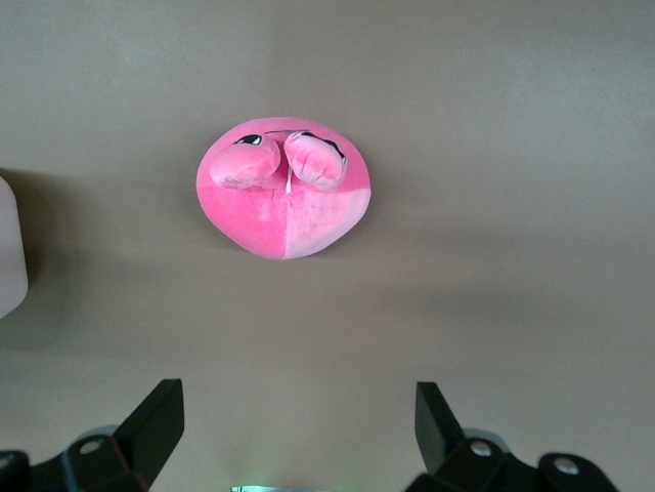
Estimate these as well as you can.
**fingers -> the toy at [285, 185]: lateral, vertical, depth, in m?**
0.027 m to the left, 0.093 m up and 0.202 m forward

